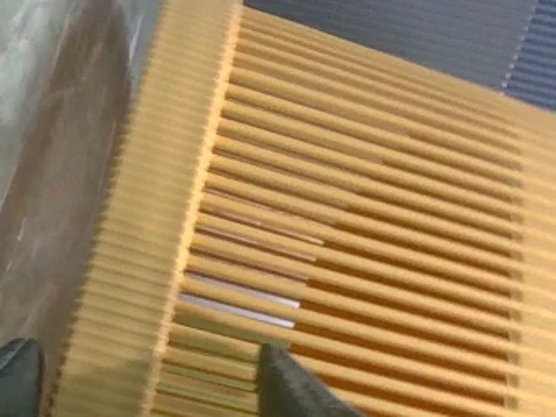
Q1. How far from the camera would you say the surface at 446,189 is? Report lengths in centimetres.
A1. The camera is 17.7 cm from the surface at 446,189.

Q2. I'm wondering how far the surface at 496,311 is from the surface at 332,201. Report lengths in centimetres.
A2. Best guess: 4.5 cm.

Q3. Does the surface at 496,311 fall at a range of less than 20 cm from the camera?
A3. Yes

